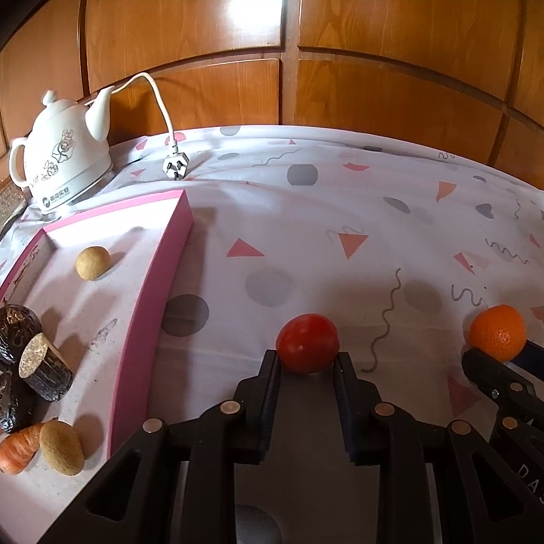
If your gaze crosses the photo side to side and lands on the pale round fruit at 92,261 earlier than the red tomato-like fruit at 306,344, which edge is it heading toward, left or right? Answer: Right
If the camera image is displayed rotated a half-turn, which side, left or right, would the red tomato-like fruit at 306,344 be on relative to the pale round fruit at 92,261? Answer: Left
